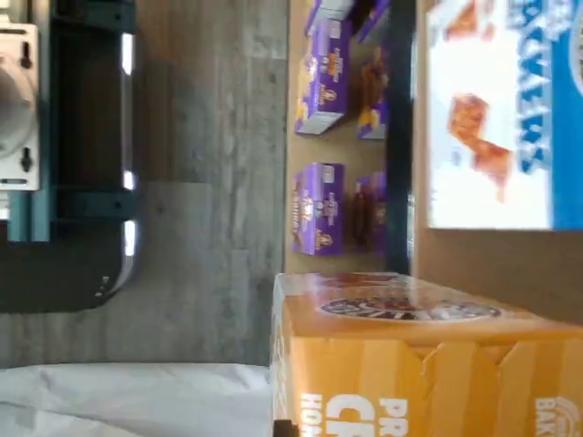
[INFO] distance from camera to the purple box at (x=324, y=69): 32.3 in
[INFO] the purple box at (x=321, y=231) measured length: 5.4 in
